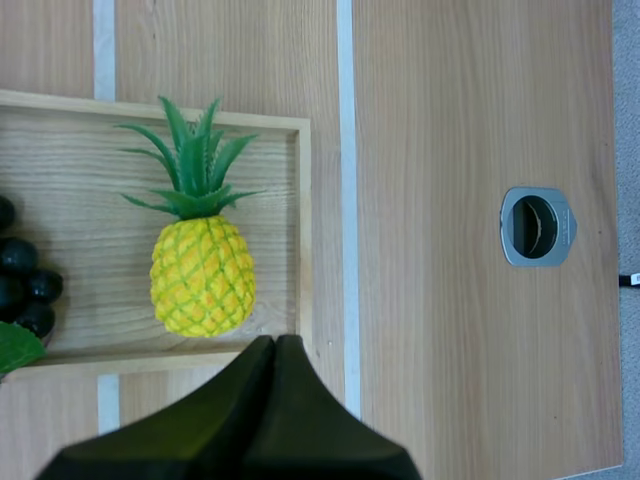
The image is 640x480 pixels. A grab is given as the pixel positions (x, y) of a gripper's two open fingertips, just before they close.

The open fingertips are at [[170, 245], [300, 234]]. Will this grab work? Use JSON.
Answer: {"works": false, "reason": "finger_hits_object"}

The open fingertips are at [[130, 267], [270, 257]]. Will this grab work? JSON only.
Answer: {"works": true}

